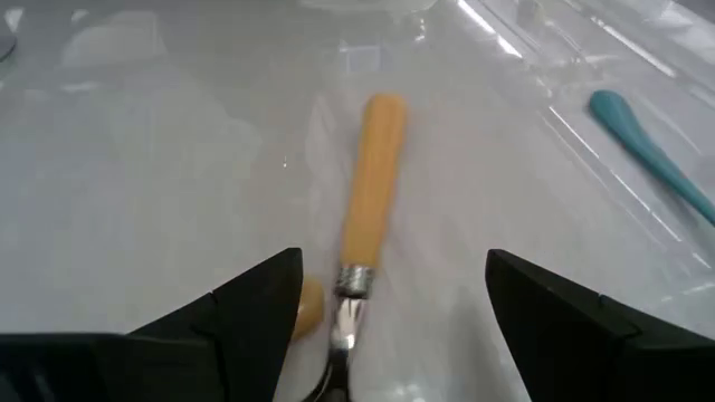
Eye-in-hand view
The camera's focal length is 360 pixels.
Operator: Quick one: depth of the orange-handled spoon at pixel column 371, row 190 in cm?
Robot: 13.3
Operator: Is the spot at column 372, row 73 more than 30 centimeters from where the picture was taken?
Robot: no
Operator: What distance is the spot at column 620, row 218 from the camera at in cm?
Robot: 14.5
